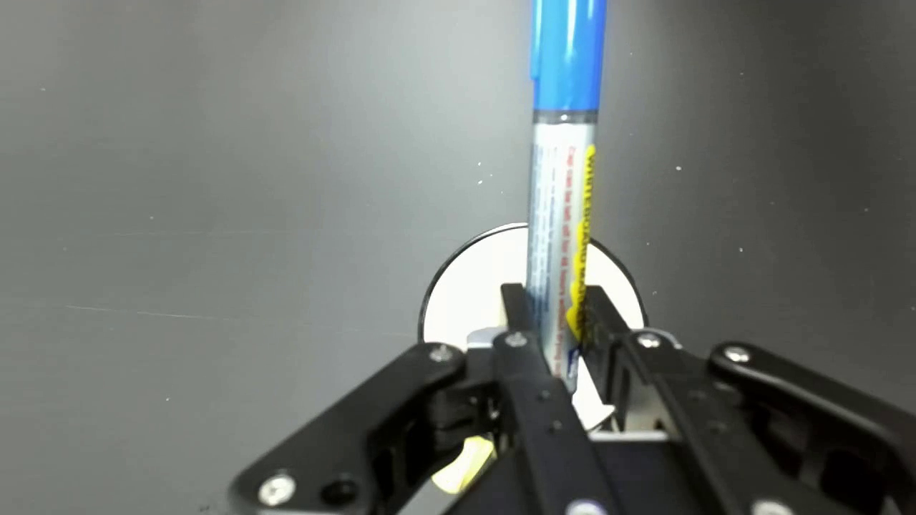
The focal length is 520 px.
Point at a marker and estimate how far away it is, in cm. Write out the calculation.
Position in the image: (562, 192)
Opposite edges: (529, 192), (591, 195)
Size in pixels = √((591 − 529)² + (195 − 192)²) = 62 px
Physical size ≈ 1.7 cm
Distance from the camera = focal length × physical size ÷ size in pixels = 520 × 1.7 ÷ 62 = 14.3 cm
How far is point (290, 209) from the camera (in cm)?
35.5
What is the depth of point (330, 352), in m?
0.321
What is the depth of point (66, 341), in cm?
35.6
